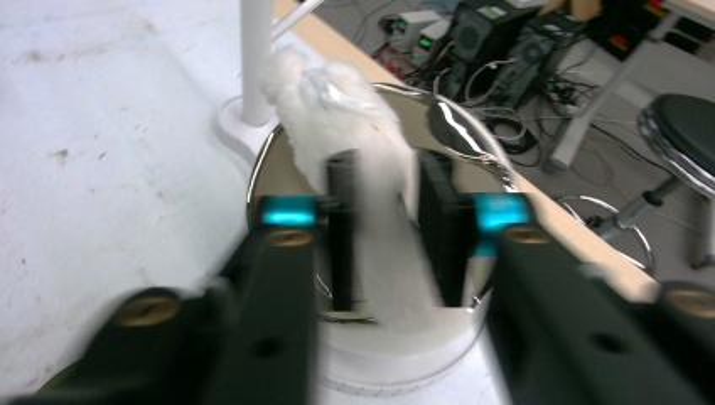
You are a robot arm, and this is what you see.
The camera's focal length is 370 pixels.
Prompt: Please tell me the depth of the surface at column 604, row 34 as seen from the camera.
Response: 87.6 inches

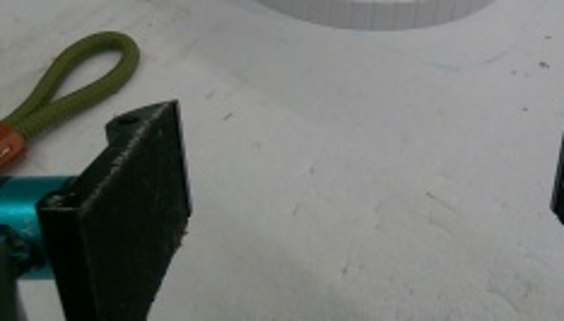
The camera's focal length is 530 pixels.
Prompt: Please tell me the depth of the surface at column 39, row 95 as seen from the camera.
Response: 8.4 inches

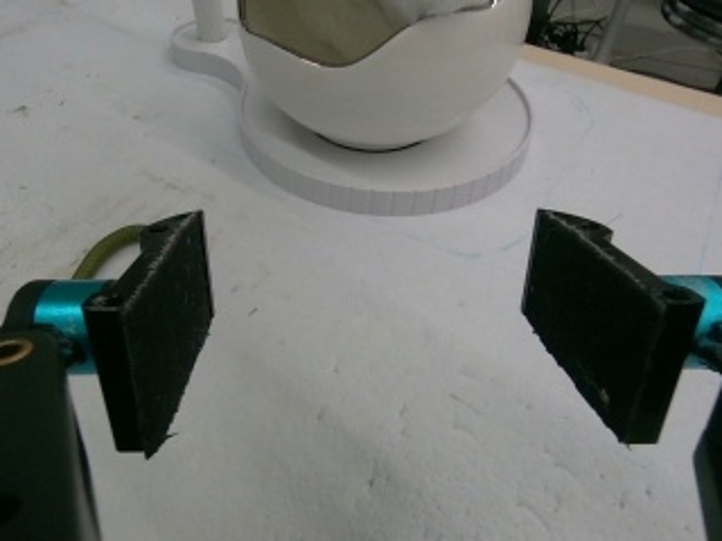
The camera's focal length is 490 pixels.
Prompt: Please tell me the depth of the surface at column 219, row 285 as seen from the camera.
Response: 8.1 inches

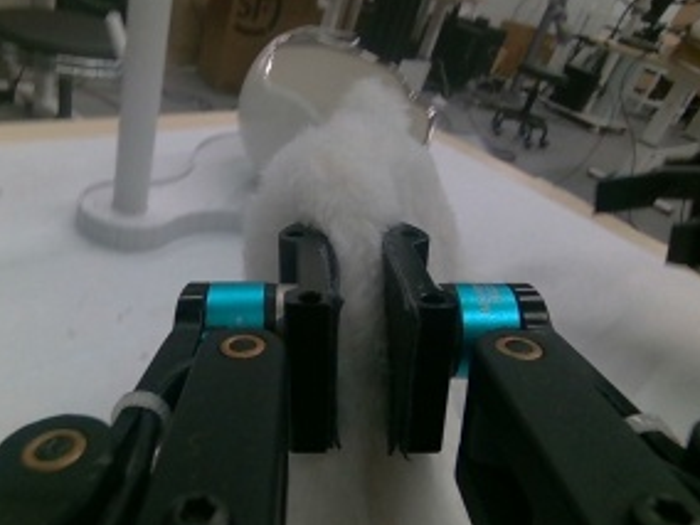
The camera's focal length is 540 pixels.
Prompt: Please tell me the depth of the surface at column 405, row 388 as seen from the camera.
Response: 3.4 inches

